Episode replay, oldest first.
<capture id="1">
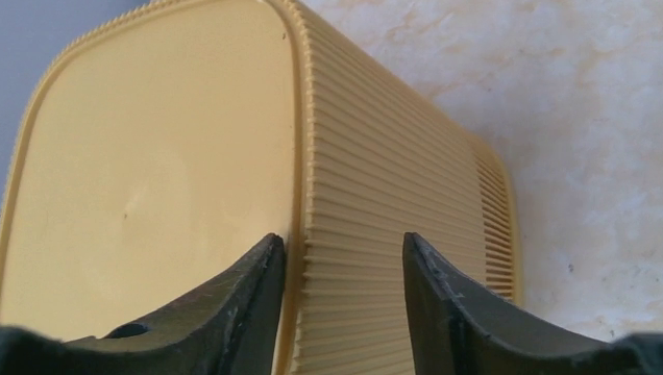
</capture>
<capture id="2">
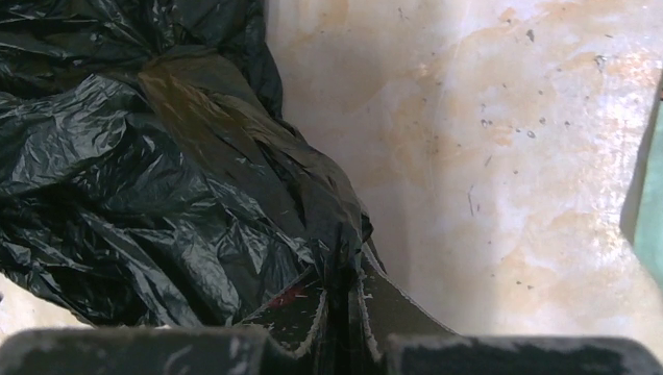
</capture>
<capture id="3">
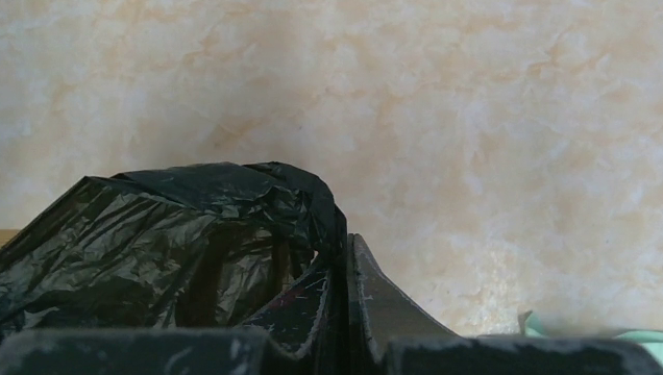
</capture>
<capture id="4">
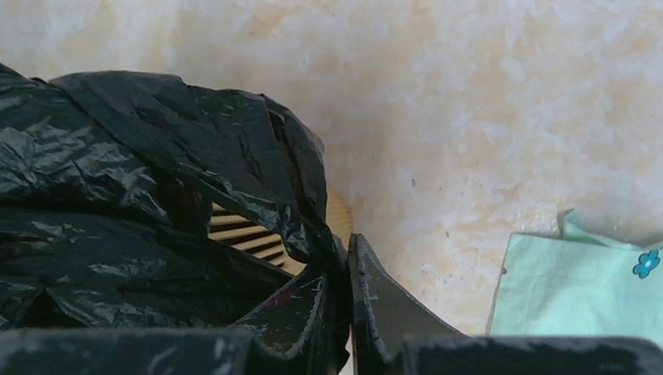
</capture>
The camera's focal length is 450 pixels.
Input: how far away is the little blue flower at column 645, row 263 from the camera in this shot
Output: 332 millimeters
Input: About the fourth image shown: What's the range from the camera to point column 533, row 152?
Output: 384 millimeters
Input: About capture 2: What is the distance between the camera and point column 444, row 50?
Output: 198 millimeters
